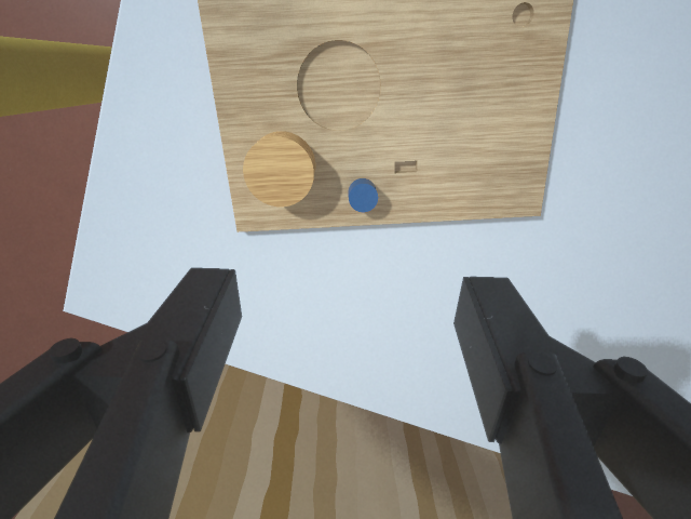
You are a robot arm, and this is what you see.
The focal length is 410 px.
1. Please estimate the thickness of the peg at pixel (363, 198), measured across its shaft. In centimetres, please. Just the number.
1.9
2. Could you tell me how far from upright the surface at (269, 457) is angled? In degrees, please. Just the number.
0
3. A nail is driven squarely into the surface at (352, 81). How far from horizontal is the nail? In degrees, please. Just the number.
90
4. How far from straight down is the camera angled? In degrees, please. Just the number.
25
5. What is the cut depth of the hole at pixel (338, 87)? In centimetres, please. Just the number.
0.4
